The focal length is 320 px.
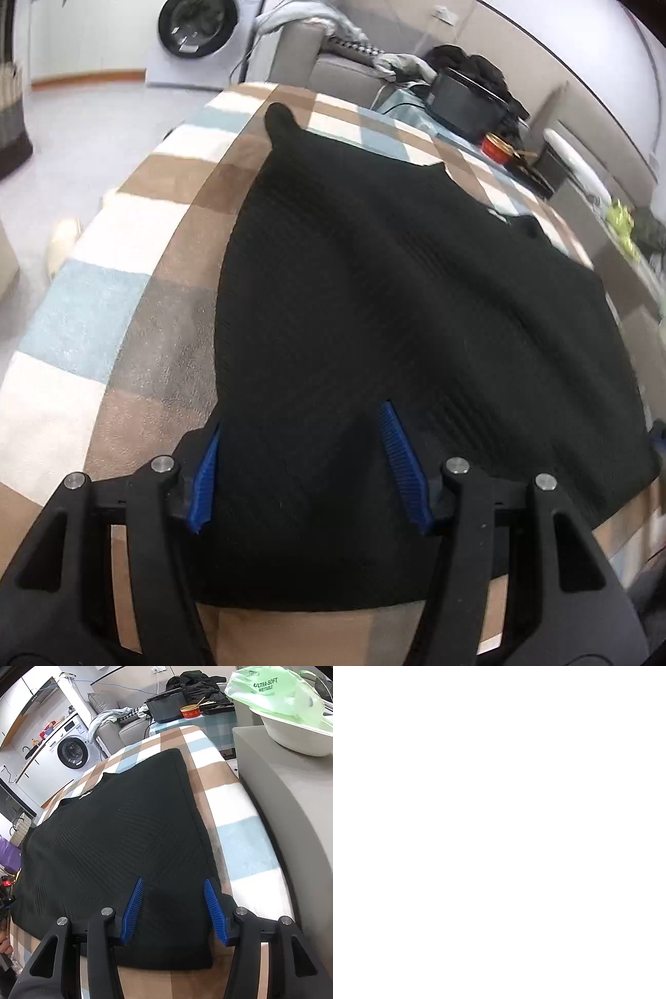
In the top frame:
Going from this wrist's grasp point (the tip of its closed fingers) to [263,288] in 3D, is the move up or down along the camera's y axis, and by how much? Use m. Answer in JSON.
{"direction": "up", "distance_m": 0.053}

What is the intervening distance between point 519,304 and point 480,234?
0.245 feet

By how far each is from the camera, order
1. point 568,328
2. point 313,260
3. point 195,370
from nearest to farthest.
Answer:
point 195,370
point 313,260
point 568,328

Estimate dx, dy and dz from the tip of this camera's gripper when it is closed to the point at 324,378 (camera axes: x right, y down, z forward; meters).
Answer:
(0.006, -0.012, 0.006)

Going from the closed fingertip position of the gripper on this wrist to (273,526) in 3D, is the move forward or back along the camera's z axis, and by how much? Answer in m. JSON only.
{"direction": "back", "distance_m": 0.033}

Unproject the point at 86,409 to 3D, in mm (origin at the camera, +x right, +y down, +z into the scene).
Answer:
(-106, 34, 106)

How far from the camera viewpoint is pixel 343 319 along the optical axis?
0.15m

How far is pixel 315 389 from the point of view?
13.3cm

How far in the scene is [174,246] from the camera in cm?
16.5

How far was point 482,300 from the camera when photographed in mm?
205

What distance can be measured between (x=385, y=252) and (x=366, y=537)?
0.14 meters

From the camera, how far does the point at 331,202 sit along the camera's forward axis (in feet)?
0.61

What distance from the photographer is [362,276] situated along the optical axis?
0.17 m

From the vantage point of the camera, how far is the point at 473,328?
18.6 cm

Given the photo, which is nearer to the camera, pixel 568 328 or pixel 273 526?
pixel 273 526

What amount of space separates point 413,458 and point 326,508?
0.05 meters

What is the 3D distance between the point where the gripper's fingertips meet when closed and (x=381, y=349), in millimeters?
47

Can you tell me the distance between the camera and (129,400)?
0.12 metres

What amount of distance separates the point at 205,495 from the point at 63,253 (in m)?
0.81

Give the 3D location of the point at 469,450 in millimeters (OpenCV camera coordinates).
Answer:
(70, 60, 144)

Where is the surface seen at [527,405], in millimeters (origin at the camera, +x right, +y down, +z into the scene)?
(123, 46, 170)

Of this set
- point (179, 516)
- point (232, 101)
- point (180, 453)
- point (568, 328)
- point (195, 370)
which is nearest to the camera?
point (179, 516)

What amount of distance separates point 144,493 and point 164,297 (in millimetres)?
113

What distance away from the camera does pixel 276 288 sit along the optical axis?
150 mm

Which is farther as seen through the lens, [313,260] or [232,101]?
[232,101]

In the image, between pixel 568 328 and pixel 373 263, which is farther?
pixel 568 328

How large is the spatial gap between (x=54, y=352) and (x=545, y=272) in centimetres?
40.4
